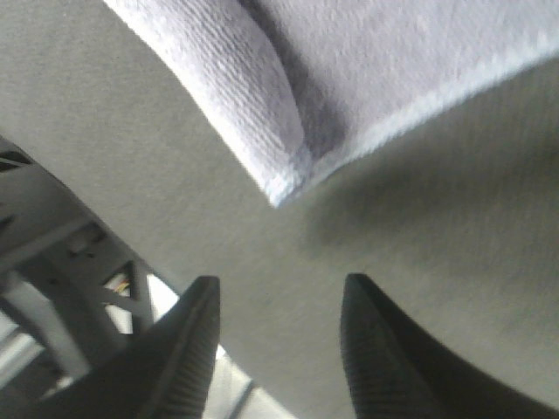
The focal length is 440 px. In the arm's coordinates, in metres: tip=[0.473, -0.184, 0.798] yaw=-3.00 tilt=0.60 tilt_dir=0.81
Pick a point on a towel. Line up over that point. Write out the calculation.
Towel: at (306, 85)
Spot straight below the gripper: (339, 210)
Gap right in the picture ≈ -0.016 m
Gap up in the picture ≈ 0.042 m
Picture right, in the arm's axes = (cos(yaw), sin(yaw)) = (cos(-3.00), sin(-3.00)) = (-0.990, -0.141)
Picture up, in the arm's axes = (-sin(yaw), cos(yaw)) = (0.141, -0.990)
Move = gap right · picture right + gap up · picture up = -0.016 · (-0.990, -0.141) + 0.042 · (0.141, -0.990) = (0.022, -0.039) m
Goal = tip + move = (0.473, -0.184) + (0.022, -0.039) = (0.495, -0.223) m
Distance to move = √(0.022² + (-0.039)²) = 0.045 m
Lined up to begin with (within 0.02 m)? 0.045 ≥ 0.02, so no
